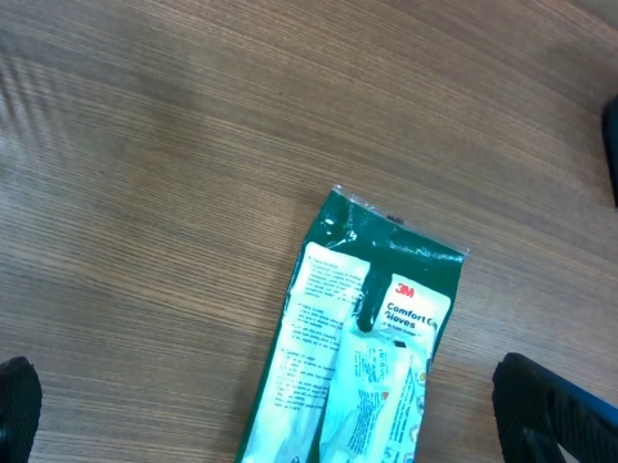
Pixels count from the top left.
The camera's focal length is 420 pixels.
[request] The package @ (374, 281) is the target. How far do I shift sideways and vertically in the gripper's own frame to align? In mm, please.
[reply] 73 right, then 98 down
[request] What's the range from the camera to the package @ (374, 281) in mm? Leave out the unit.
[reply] 313
